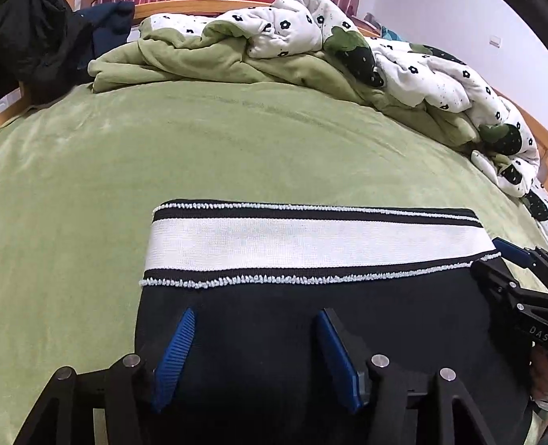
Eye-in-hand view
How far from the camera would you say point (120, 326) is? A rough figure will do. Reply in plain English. That's 12cm.
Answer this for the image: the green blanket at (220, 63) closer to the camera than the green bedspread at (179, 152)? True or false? false
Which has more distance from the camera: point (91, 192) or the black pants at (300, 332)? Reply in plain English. Point (91, 192), by depth.
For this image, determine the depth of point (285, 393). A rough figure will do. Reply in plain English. Close to 9cm.
